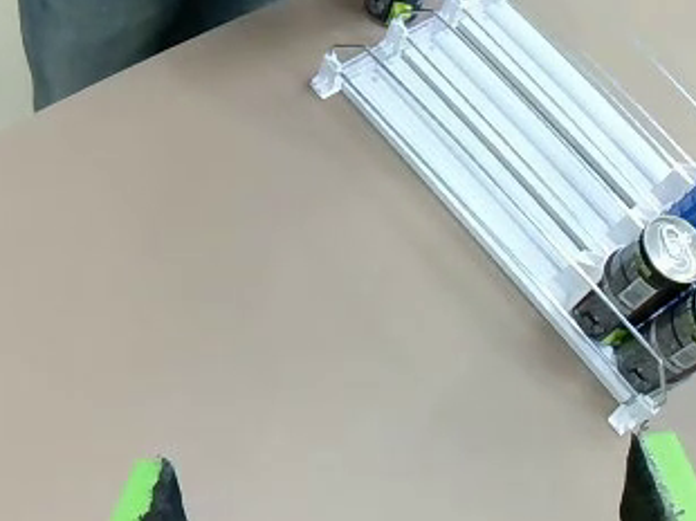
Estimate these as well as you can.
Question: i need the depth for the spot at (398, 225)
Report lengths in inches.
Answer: 24.8 inches

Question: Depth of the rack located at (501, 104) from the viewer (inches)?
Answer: 27.6 inches

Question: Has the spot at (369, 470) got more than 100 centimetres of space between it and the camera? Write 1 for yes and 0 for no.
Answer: 0

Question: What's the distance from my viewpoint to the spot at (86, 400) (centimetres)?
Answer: 51.8 centimetres

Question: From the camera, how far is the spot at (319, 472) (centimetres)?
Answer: 53.4 centimetres

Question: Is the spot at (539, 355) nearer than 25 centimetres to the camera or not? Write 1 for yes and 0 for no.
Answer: 0

